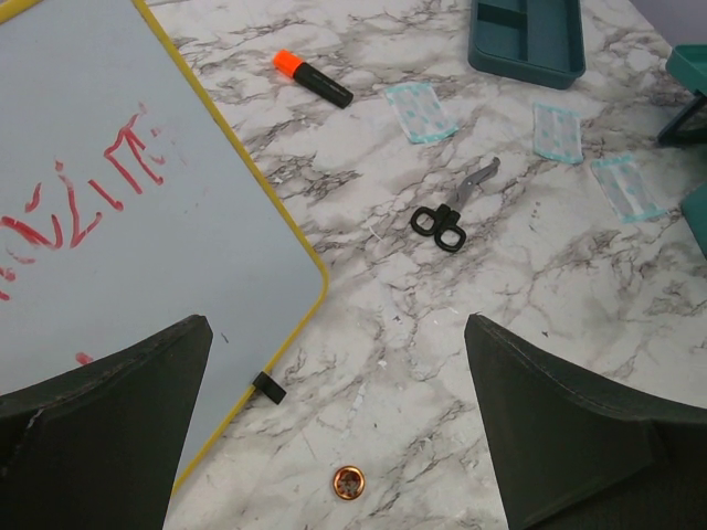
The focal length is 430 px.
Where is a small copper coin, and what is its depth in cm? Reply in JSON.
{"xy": [349, 480], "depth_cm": 35.3}
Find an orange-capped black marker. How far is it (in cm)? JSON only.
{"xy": [288, 63], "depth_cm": 51.8}
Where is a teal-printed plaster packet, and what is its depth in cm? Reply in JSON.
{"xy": [423, 118], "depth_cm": 52.8}
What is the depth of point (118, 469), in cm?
9.3
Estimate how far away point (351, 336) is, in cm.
40.9
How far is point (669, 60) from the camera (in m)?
0.516
